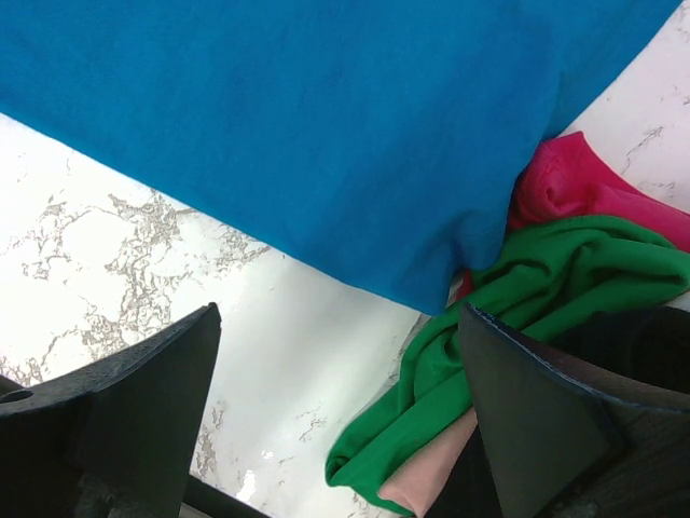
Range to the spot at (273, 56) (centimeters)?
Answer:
Around 18.0 centimeters.
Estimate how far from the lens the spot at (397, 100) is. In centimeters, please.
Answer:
Roughly 19.0 centimeters from the viewpoint.
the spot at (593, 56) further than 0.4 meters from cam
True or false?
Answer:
false
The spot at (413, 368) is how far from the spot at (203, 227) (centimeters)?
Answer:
12.8 centimeters or so.
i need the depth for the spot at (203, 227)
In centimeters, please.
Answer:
Its depth is about 20.1 centimeters.
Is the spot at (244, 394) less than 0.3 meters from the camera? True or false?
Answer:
true
